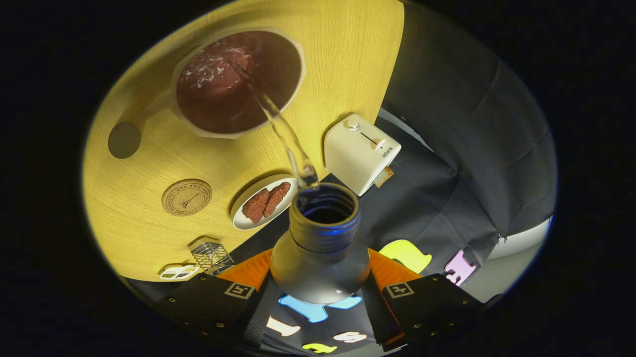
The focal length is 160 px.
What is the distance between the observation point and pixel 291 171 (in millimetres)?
390

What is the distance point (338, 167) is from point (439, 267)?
2.658 feet

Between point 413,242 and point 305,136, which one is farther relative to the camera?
point 413,242

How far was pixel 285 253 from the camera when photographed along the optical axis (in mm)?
87

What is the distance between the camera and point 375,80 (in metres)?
0.336

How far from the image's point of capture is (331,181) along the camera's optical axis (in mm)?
702

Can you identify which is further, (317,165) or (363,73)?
(317,165)

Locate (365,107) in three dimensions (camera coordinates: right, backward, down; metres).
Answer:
(0.132, -0.429, -0.268)

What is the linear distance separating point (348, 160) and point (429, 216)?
1.999 ft

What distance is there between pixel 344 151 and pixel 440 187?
715mm

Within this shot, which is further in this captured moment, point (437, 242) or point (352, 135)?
point (437, 242)

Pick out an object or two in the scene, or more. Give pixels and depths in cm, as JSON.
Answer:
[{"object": "bottle", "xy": [320, 253], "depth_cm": 7.4}, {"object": "cup", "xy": [238, 81], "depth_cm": 12.0}]

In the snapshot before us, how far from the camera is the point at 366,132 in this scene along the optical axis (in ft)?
1.125

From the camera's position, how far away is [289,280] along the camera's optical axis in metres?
0.082

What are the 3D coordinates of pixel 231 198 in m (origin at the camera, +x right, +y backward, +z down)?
(-0.175, -0.279, 0.030)

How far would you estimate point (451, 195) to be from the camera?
70.7 cm

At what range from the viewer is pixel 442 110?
0.561m

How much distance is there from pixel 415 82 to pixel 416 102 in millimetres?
147
